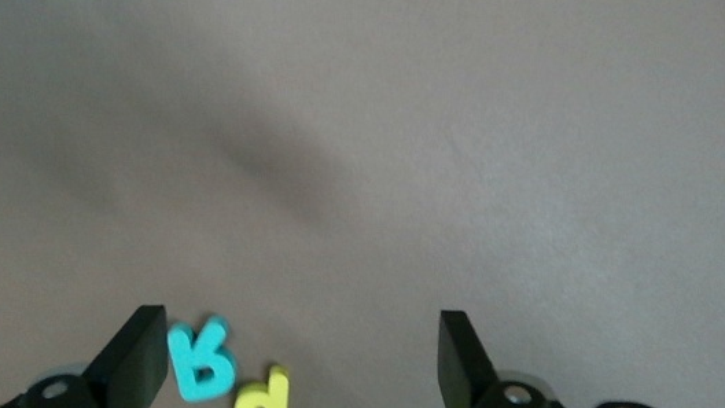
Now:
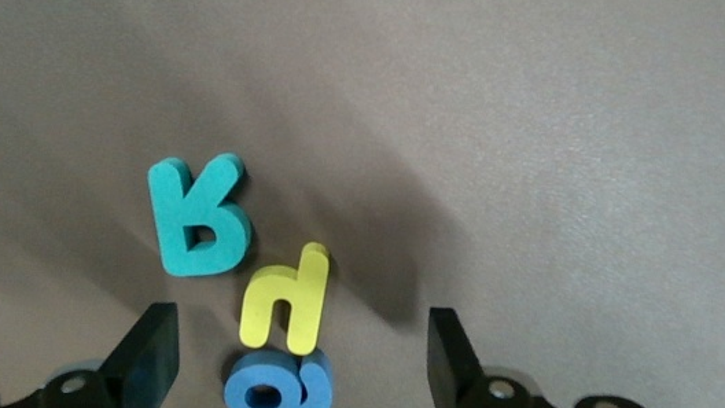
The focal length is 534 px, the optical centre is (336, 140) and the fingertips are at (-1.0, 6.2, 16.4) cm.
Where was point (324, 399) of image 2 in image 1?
out of view
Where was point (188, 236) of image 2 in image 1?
[196, 375]
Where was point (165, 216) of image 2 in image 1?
[180, 363]
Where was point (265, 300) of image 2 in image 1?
out of view
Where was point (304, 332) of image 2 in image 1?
out of view
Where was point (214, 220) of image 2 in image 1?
[212, 362]
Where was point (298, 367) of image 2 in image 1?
out of view
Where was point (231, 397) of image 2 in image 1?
out of view
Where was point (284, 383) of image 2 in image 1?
out of view
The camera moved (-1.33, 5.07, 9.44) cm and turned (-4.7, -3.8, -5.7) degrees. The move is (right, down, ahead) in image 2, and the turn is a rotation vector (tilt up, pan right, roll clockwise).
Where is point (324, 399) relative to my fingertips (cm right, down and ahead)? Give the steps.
Match in image 1: out of view, so can't triangulate
Depth ≈ 16.0 cm
Right of the camera = (x - centre x) × depth / focal length = (324 - 336) × 16.0 / 534 = -0.4 cm
Down from the camera = (y - centre y) × depth / focal length = (399 - 140) × 16.0 / 534 = 7.8 cm
From the fingertips = (right, down, depth) - fingertips = (-0.4, 7.8, 16.0) - (-1.0, 6.2, 16.4) = (0.6, 1.6, -0.4) cm
Between the fingers? maybe
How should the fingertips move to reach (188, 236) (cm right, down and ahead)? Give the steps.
Match in image 1: (196, 375)
Lens distortion: small
With the camera's turn undone = (196, 375) rotated by (4.7, 3.8, 5.7) degrees = (218, 309)
Shift in y = 309 - 236 = 73 px
Pixels from centre = 309 - 140 = 169 px
Depth = (focal length × move down - pixels from centre × move ahead) / shift = (534 × 5.07 - 169 × 9.44) / 73 = (2707.38 - 1595.36) / 73 = 1112.02 / 73 = 15.2 cm
Right of the camera = (x - centre x) × depth / focal length = (188 - 336) × 15.2 / 534 = -4.2 cm
Down from the camera = (y - centre y) × depth / focal length = (236 - 140) × 15.2 / 534 = 2.7 cm
From the fingertips = (right, down, depth) - fingertips = (-4.2, 2.7, 15.2) - (-1.0, 6.2, 16.4) = (-3.2, -3.5, -1.2) cm
Between the fingers? no
